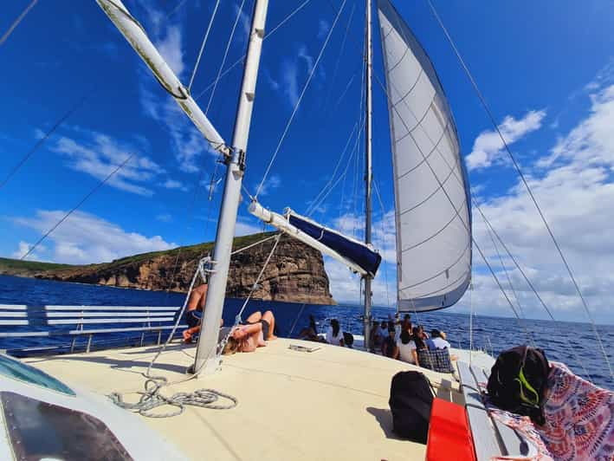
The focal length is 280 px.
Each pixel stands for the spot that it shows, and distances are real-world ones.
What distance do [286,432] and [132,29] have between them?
3937 mm

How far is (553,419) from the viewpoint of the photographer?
2611mm

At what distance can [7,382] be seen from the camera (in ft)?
3.41

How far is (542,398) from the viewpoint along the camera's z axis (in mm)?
2533

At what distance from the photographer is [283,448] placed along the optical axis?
2.19 metres

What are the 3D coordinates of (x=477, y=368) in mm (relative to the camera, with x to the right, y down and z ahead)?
(2480, 2008, 4086)

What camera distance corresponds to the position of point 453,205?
28.6ft

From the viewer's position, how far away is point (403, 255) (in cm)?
891

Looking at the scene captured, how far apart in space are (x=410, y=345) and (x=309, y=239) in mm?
3234

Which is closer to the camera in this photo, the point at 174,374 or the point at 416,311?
the point at 174,374

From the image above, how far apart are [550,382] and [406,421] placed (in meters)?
1.46

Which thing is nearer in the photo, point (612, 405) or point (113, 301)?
point (612, 405)

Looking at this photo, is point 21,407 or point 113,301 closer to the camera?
point 21,407

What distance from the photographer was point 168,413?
2531 mm

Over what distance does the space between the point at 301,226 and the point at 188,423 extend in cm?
470

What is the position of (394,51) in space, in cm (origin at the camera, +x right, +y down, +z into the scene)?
(324, -662, 1041)

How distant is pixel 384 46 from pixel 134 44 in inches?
417

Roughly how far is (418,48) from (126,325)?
1011 inches

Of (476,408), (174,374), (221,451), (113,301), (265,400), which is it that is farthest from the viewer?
(113,301)

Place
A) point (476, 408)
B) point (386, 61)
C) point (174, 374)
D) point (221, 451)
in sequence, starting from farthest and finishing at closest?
1. point (386, 61)
2. point (174, 374)
3. point (476, 408)
4. point (221, 451)

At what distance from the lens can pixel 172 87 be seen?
3.16m

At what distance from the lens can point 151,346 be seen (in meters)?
5.54

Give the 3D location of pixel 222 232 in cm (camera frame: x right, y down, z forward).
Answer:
(-120, 3, 402)
